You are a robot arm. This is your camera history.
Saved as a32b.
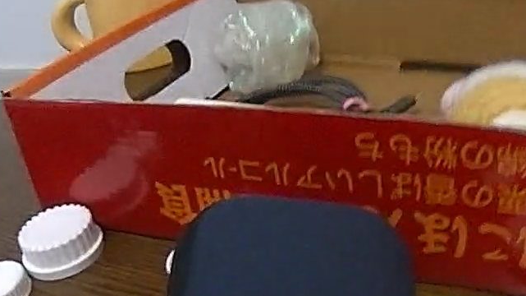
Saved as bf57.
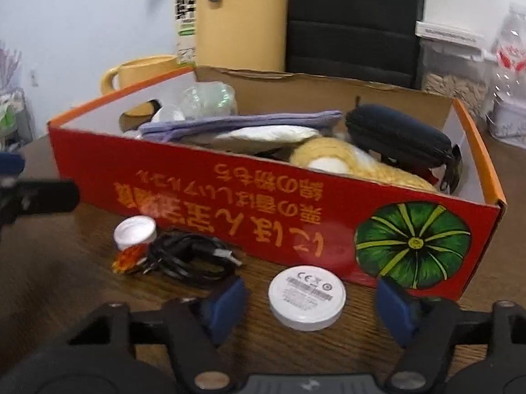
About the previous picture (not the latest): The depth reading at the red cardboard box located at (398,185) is 20.5 cm.
